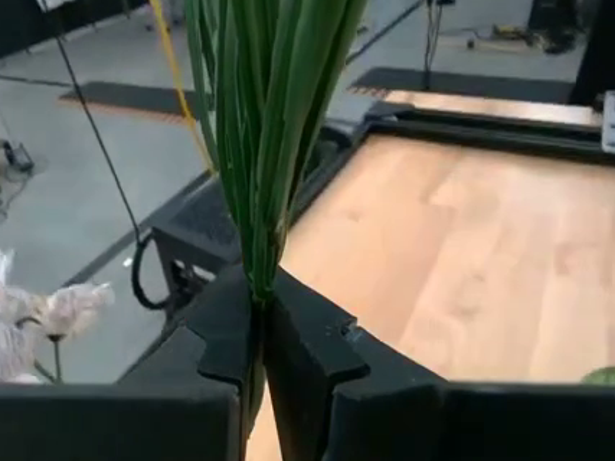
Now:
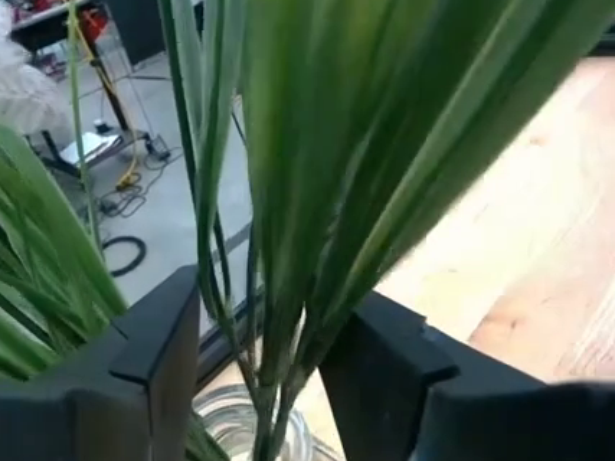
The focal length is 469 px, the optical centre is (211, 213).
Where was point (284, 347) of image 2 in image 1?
moved
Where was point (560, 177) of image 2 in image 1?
[369, 251]
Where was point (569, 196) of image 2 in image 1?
[374, 269]
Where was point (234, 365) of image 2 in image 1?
hidden
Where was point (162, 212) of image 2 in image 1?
[24, 226]
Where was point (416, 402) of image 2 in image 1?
on the gripper
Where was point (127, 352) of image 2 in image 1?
on the gripper
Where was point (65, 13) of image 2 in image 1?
out of view
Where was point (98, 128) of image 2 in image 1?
out of view
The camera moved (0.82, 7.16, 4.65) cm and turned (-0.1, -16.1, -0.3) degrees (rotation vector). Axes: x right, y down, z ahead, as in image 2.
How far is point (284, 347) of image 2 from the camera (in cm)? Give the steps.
Match in image 1: it moved, so can't triangulate
Depth ≈ 8.9 cm
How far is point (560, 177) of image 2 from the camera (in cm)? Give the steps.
Match in image 1: (369, 251)
Lens distortion: small
Corrected for the turn = (369, 251) rotated by (0.1, 16.1, 0.3) degrees = (536, 257)
Parallax in y = 257 - 177 = 80 px
Pixels from centre = 257 - 213 = 44 px
Depth = (focal length × move down - pixels from centre × move ahead) / parallax = (469 × 7.16 - 44 × 4.65) / 80 = (3358.04 - 204.6) / 80 = 3153.44 / 80 = 39.4 cm
